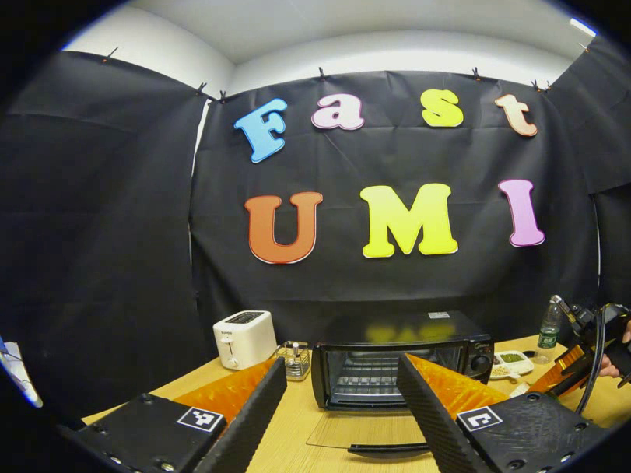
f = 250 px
Q1. Compute the depth of the black electric oven seen at 366,366 in camera coordinates. Measure in cm. Round it.
A1. approximately 52cm

Q2. Would you say the white toaster seen at 245,338 sits under 90cm away from the camera? Return a boolean.
A2. true

Q3. Tell me the distance from the camera to the spot at pixel 494,308. Measure in cm. Round it.
A3. approximately 65cm

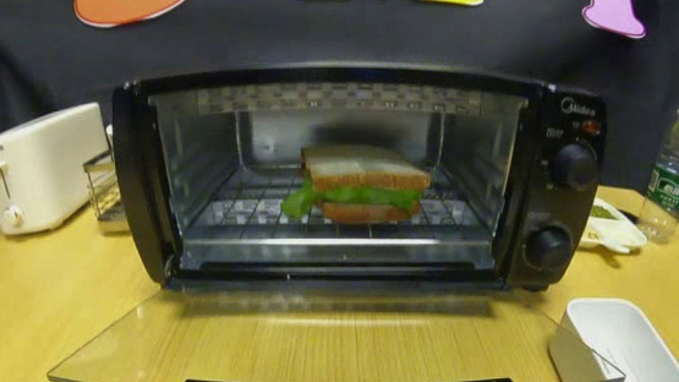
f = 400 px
Q4. Compute the depth of the black electric oven seen at 360,179 in camera coordinates. Measure in cm. Round it.
A4. approximately 33cm

Q5. Would you say the spot at pixel 255,132 sits under 100cm away from the camera? Return a boolean.
A5. true

Q6. Tell me the distance from the camera to the spot at pixel 252,134. Measure in cm. Round it.
A6. approximately 46cm

